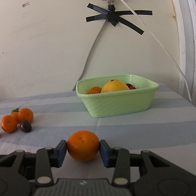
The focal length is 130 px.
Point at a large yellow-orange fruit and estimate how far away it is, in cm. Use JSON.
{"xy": [115, 86], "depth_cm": 24.7}
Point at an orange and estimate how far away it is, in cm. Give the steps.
Pixel: (83, 145)
Endpoints: (83, 130), (83, 161)
Span in the image = 161 − 130 = 31 px
Real span ≈ 3.5 cm
Depth = focal length × real span ÷ span in the image = 130 × 3.5 ÷ 31 = 14.7 cm
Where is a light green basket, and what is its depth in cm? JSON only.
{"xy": [118, 103], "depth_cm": 23.3}
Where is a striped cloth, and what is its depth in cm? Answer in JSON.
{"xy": [146, 129], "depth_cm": 19.6}
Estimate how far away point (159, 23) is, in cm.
31.5
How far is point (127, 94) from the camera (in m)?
0.221
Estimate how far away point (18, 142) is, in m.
0.217
